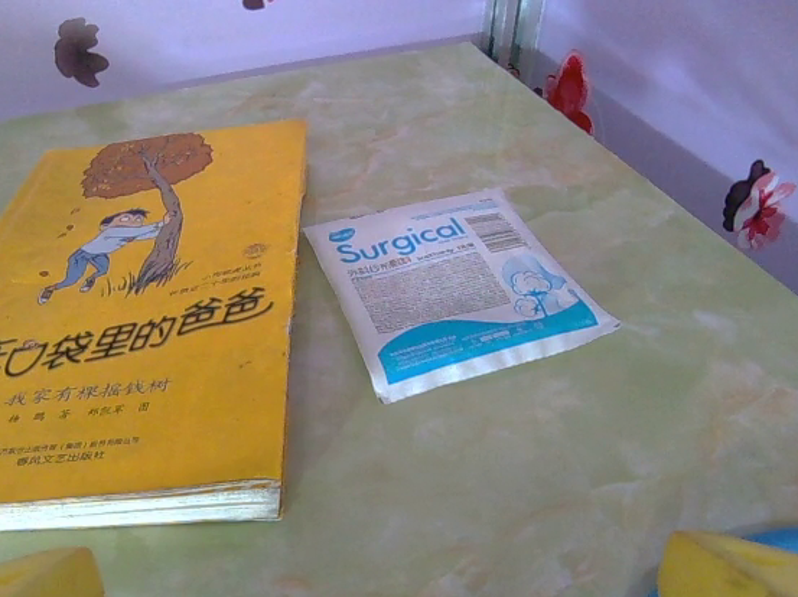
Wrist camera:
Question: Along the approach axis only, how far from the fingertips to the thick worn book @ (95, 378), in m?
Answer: 0.096

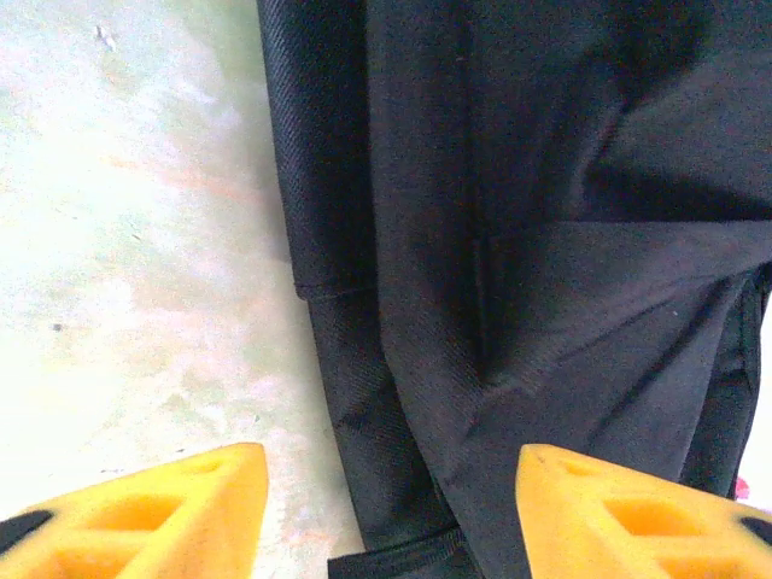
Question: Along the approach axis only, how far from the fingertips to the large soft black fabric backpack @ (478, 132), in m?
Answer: 0.052

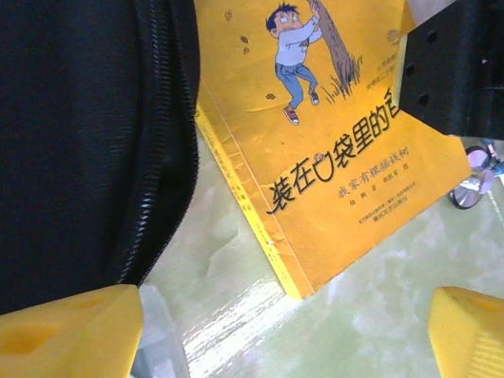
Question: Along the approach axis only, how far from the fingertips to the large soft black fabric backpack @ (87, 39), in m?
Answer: 0.045

